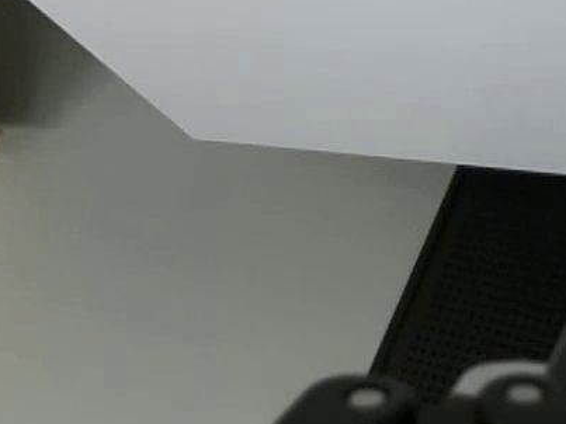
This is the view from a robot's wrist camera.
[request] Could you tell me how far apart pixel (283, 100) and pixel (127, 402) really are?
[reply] Approx. 63.9 cm
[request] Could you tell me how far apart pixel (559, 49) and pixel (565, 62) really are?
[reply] Approx. 1.0 cm
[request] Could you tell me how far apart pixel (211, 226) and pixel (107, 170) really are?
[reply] Approx. 16.9 cm
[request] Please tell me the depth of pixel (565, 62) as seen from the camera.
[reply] Approx. 45.1 cm
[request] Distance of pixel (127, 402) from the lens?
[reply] Approx. 118.1 cm
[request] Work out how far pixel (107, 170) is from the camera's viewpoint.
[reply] Approx. 133.4 cm
